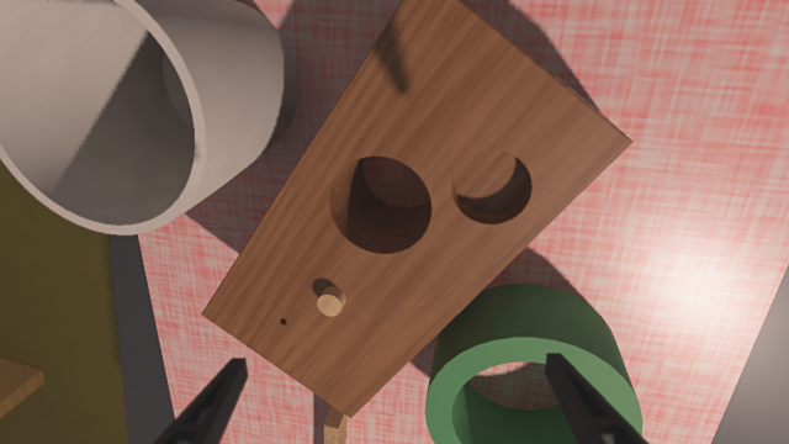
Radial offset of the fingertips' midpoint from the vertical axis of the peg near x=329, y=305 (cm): 6.1 centimetres
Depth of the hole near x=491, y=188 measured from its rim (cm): 1.1 centimetres
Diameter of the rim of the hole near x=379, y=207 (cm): 4.3 centimetres
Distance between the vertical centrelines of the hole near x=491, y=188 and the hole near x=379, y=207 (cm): 4.6 centimetres
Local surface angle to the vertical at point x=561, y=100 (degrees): 90°
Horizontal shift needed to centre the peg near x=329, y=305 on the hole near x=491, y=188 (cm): 8.8 centimetres
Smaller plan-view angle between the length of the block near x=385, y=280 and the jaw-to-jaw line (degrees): 54°
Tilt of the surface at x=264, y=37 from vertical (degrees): 5°
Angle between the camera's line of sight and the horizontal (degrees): 64°
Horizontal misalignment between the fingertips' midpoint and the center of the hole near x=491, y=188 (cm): 2.7 centimetres
